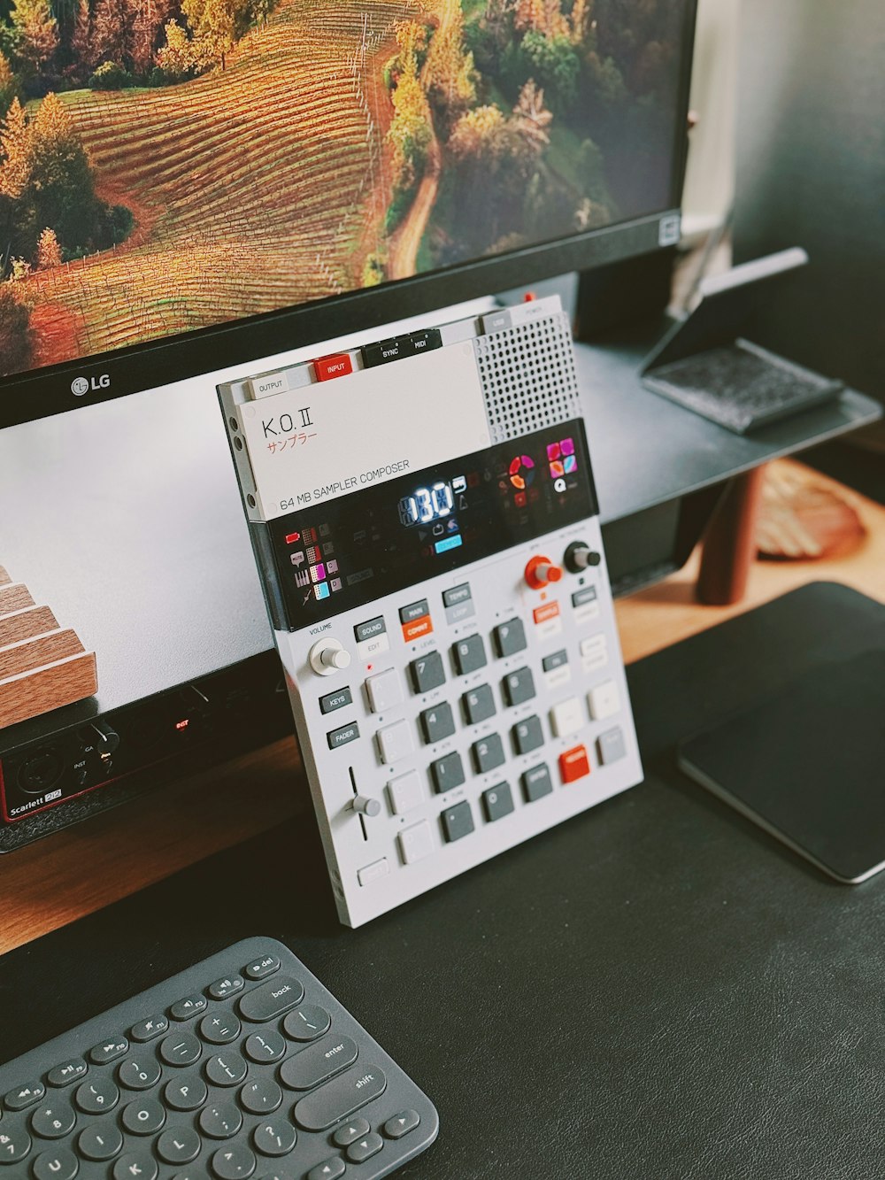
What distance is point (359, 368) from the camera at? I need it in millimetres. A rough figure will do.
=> Close to 730 millimetres.
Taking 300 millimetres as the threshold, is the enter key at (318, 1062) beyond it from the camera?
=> Yes.
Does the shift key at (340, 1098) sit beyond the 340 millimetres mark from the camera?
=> Yes.
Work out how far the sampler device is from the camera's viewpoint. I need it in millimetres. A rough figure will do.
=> It's about 765 millimetres away.
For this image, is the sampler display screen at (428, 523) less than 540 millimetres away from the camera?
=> No.
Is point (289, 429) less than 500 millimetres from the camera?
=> No.
